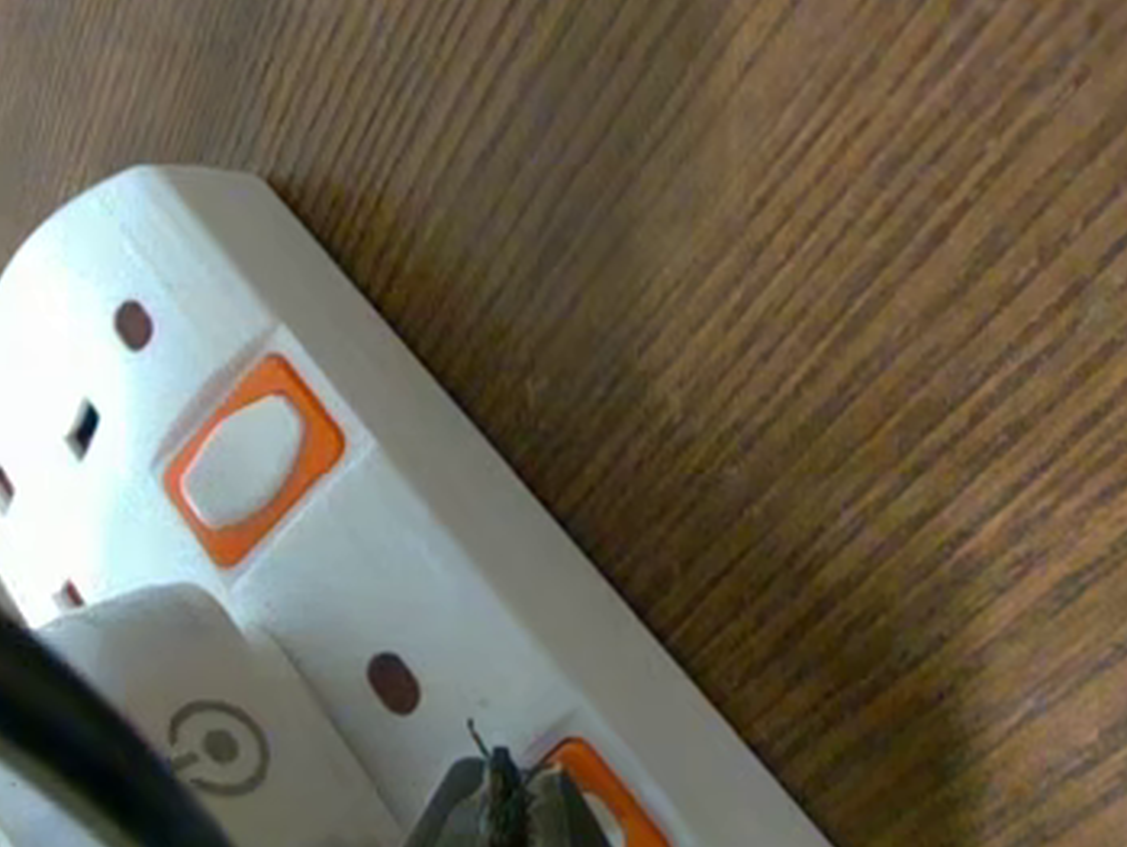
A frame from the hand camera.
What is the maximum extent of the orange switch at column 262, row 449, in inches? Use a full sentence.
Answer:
The real-world length of the orange switch at column 262, row 449 comes to approximately 0.8 inches.
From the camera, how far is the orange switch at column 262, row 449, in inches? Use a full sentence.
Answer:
From where the picture was taken, the orange switch at column 262, row 449 is about 4.5 inches away.
